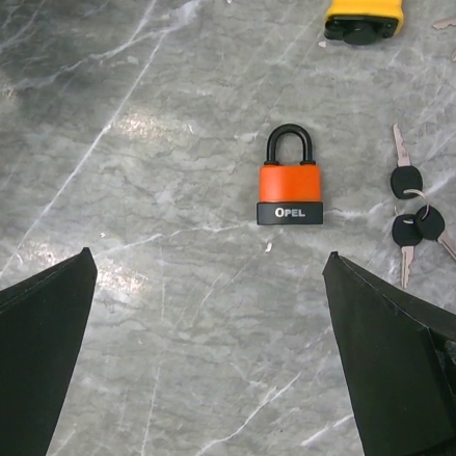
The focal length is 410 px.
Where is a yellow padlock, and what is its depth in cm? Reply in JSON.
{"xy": [364, 16], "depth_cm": 26.2}
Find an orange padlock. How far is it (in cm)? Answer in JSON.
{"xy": [290, 189], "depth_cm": 28.1}
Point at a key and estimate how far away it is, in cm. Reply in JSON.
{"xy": [430, 223], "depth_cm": 28.5}
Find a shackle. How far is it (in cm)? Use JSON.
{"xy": [288, 128], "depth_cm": 29.1}
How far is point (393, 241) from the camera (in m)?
0.30
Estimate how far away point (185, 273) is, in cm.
31.5
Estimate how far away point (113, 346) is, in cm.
32.6
